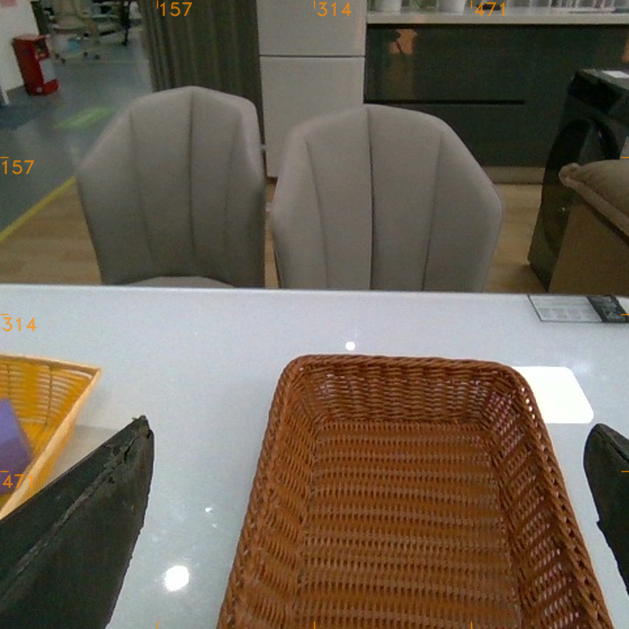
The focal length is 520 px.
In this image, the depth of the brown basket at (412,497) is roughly 18.8 inches.
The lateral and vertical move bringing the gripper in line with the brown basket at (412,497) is 2.7 inches to the right and 12.2 inches down.
